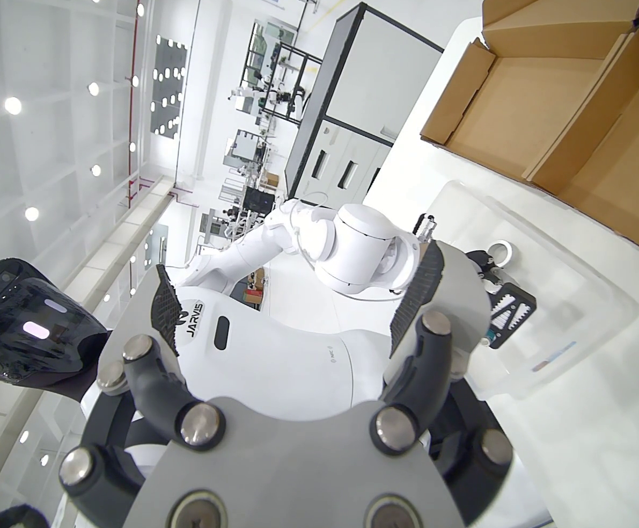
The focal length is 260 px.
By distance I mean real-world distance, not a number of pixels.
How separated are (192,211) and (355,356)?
19.247 feet

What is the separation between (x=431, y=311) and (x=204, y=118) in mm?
6021

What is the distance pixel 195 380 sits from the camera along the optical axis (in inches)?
14.28

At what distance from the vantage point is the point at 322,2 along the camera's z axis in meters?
3.764

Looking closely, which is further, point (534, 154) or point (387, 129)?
point (387, 129)

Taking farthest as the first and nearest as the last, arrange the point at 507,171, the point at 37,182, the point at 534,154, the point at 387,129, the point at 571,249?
the point at 37,182 → the point at 387,129 → the point at 507,171 → the point at 534,154 → the point at 571,249

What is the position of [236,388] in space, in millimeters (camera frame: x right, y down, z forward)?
(-129, 190, 389)

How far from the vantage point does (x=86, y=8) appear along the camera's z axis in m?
2.898

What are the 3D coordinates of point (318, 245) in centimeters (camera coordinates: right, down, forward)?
(-0.5, -2.2, 31.3)

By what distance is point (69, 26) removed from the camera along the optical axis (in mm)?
2787

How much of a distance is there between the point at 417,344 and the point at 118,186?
656.4cm

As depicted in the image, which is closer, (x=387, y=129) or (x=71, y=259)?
(x=387, y=129)

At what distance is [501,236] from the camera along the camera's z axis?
0.452 metres

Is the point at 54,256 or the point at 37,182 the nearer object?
the point at 37,182

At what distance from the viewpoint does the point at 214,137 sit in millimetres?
4984

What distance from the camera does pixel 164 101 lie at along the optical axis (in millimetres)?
4648

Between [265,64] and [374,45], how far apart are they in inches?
174.46

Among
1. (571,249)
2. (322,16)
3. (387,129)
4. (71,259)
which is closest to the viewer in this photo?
(571,249)

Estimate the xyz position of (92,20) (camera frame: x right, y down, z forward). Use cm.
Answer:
(-333.8, -359.1, 309.3)

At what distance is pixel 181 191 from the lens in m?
5.481

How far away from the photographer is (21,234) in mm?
3141

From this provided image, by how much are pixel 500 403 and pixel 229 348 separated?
43.5 cm

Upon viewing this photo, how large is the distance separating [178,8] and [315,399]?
628.8 centimetres
